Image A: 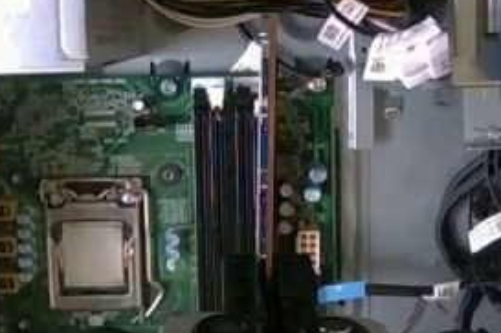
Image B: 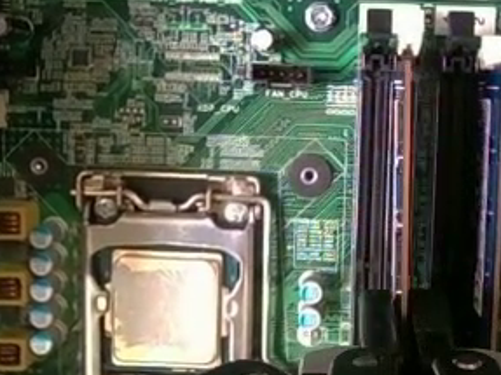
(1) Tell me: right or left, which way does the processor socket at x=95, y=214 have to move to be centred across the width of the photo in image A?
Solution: Right.
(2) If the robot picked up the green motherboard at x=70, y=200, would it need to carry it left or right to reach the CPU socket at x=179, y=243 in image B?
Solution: Right.
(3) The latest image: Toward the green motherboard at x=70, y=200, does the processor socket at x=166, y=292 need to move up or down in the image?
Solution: Up.
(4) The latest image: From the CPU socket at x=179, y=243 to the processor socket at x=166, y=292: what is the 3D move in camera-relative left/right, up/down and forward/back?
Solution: Left by 0.3 centimeters / down by 1.3 centimeters / forward by 0.0 centimeters.
